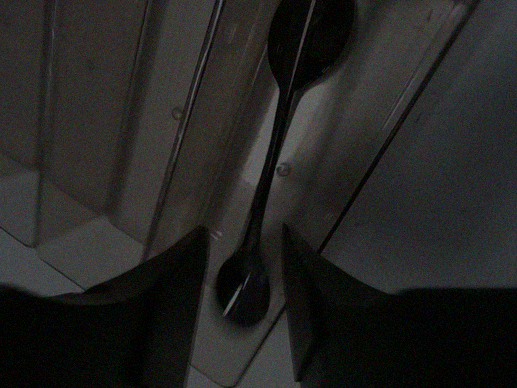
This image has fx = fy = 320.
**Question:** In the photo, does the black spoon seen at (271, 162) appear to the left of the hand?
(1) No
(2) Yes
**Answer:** 1

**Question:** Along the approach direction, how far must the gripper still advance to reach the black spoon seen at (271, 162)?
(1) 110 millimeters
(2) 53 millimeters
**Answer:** 2

